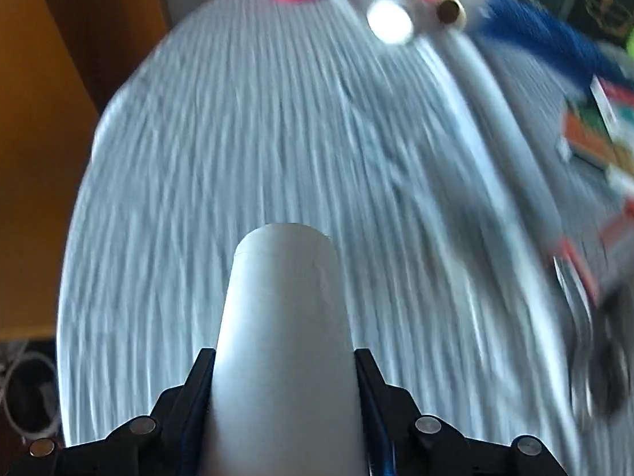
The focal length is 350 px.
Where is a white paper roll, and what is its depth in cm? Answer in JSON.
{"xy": [281, 361], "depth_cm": 8.9}
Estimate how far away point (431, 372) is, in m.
0.15
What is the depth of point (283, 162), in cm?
20.9
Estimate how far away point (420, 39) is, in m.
0.28
